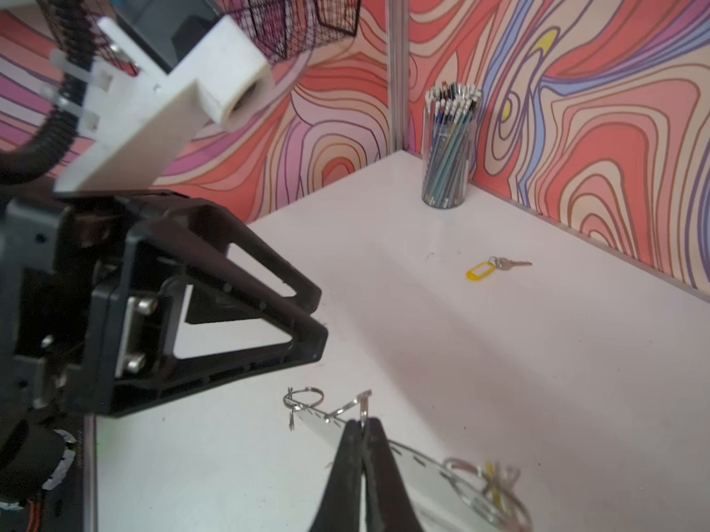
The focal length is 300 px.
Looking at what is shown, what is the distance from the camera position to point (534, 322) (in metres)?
0.390

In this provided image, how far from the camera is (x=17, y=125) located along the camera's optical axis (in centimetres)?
41.2

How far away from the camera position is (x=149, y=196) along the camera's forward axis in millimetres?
139

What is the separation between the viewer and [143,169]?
125 millimetres

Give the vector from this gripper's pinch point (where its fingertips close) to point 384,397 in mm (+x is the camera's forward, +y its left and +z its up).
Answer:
(255, -34, -94)

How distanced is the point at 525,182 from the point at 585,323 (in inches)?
11.14

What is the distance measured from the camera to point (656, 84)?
36.8 cm

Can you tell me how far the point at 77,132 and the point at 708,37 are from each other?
1.857 feet

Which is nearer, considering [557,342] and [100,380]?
[100,380]

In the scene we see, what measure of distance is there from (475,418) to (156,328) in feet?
1.060

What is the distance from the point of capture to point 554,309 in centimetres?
40.0

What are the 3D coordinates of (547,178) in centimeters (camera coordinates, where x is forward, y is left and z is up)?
(52.2, -34.1, 14.4)

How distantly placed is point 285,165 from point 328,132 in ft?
0.398

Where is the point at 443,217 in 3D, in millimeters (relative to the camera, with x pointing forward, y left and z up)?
(557, -166, 86)

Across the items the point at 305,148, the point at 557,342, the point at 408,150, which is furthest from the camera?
the point at 408,150

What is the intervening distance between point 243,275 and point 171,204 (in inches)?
2.10

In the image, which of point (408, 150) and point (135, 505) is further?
point (408, 150)

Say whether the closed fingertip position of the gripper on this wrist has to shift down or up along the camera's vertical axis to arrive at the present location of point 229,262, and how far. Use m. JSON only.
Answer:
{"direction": "up", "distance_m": 0.051}

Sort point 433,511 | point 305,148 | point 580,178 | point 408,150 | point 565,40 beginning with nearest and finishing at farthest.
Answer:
point 433,511 < point 565,40 < point 580,178 < point 305,148 < point 408,150

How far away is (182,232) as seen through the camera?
0.110 meters

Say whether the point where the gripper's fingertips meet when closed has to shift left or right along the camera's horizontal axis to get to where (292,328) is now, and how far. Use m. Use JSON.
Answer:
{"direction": "left", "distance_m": 0.026}

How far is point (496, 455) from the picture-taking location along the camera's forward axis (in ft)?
0.976

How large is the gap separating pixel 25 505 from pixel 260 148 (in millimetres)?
565

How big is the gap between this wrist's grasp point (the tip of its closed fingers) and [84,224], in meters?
0.108

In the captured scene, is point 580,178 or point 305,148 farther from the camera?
point 305,148

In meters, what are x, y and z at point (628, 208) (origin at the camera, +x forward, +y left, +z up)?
(0.444, -0.411, 0.081)

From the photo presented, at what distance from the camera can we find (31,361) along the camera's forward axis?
3.65 inches
